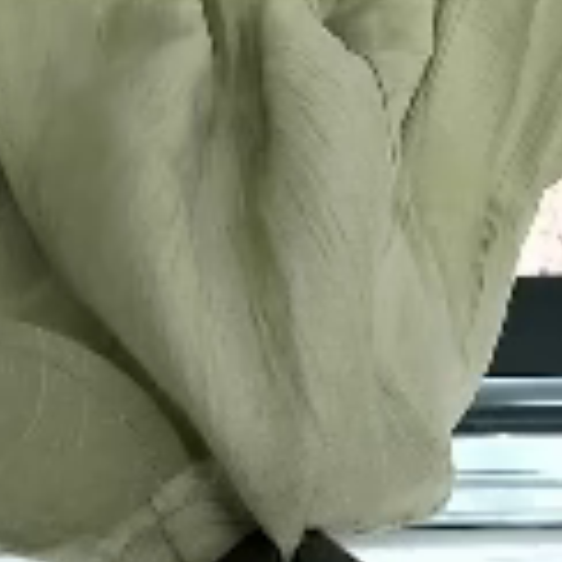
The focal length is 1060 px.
How far back from the lens is pixel (398, 545)?
Options: 426 mm | 201 mm
Answer:
426 mm
Does the gap between the lens and pixel (513, 555) exceed 720 mm?
Options: Yes | No
Answer:
No
Pixel (513, 329) — depth?
Options: 413 mm | 244 mm
Answer:
413 mm
How far apart, point to point, are pixel (398, 545) and pixel (513, 329)?
Options: 146 mm | 212 mm | 100 mm
Answer:
100 mm
How far into the scene is pixel (504, 545), counting from the camera?
Options: 131 mm | 236 mm | 425 mm | 766 mm
Answer:
425 mm
Estimate how far from the lens pixel (527, 301) is.
Options: 1230 mm | 237 mm | 710 mm | 410 mm
Answer:
410 mm
